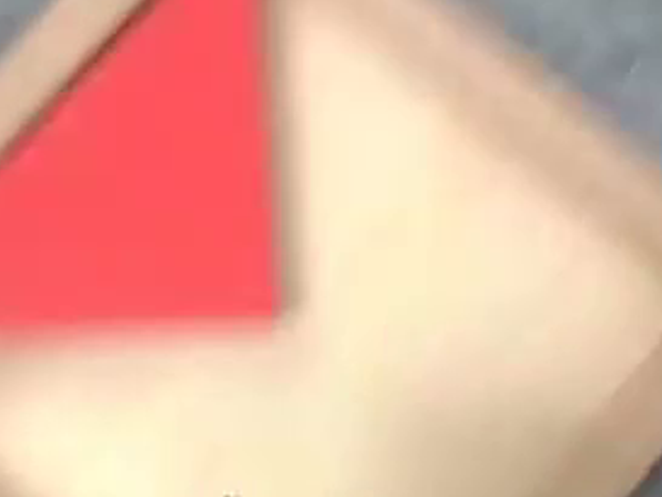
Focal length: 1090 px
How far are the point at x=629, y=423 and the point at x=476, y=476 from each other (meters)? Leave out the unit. 0.026
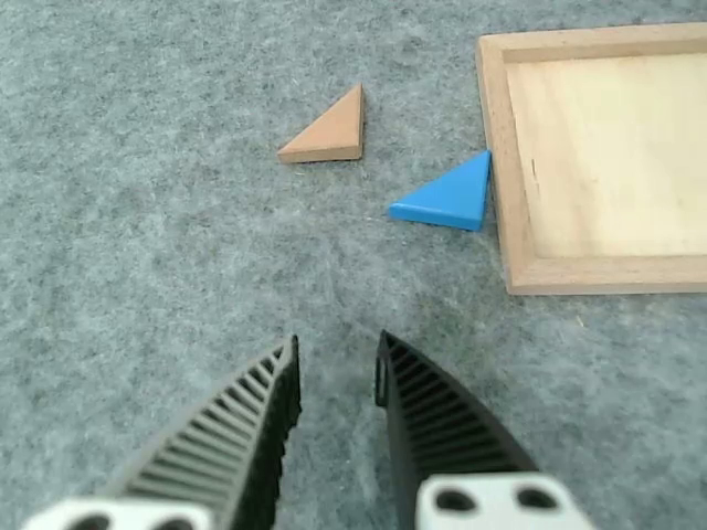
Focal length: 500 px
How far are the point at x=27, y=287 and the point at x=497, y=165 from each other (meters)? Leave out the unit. 0.189
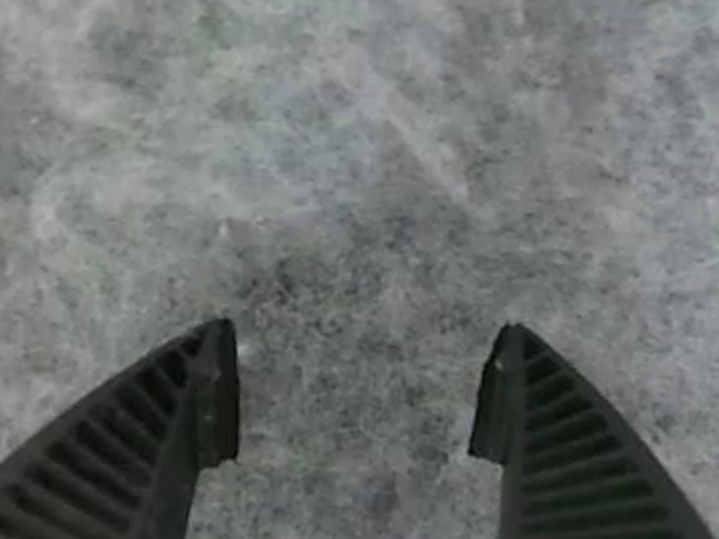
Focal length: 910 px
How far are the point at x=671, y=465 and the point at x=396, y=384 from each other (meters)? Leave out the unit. 0.048
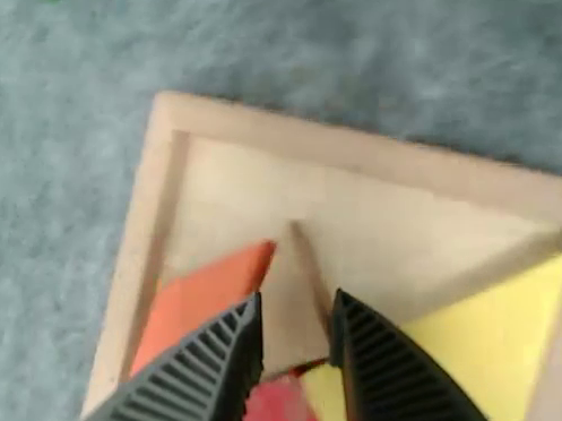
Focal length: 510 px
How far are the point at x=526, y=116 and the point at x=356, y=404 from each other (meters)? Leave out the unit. 0.077
